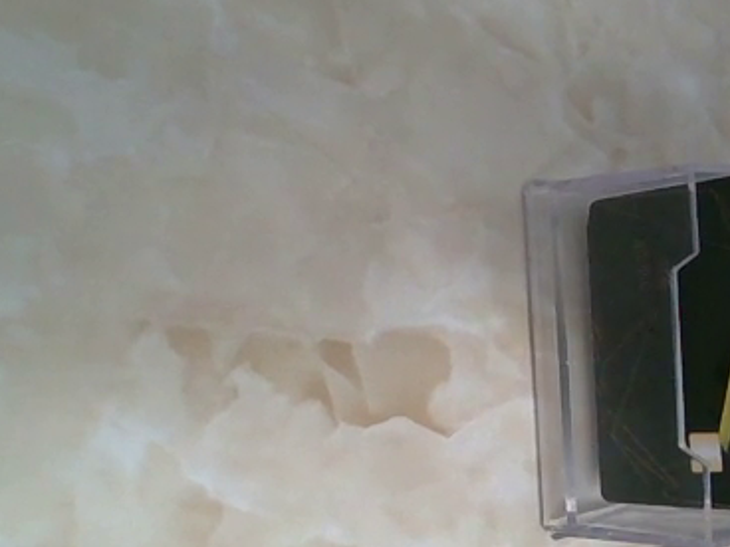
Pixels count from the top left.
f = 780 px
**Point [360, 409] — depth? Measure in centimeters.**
19.6 cm

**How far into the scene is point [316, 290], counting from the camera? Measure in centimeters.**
19.2 cm

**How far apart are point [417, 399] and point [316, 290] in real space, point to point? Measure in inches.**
1.6 in

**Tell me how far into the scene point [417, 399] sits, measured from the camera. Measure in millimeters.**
204 mm

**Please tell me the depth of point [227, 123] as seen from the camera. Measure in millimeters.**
184 mm

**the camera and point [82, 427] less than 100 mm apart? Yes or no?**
no

